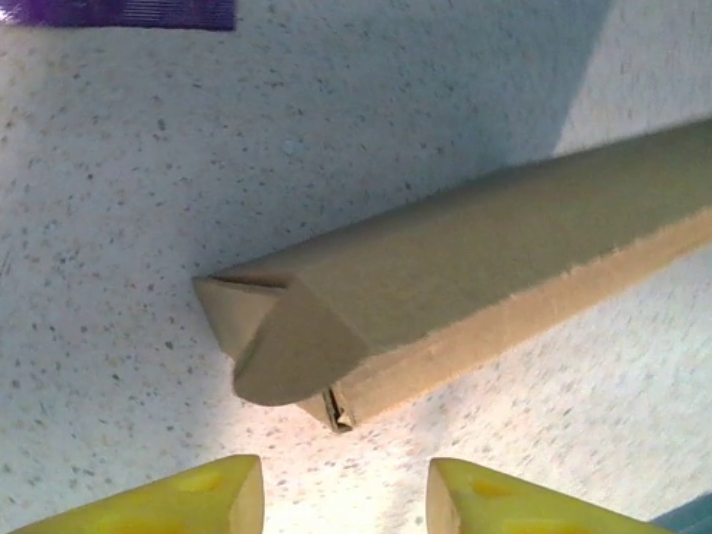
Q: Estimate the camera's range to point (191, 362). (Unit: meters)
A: 0.271
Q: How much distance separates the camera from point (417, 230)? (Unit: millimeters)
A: 164
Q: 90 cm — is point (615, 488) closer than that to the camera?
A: yes
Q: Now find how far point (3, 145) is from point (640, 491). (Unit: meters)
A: 0.445
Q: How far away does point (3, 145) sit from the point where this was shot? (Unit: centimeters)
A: 23.9
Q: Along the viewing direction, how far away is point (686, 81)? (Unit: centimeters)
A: 42.8
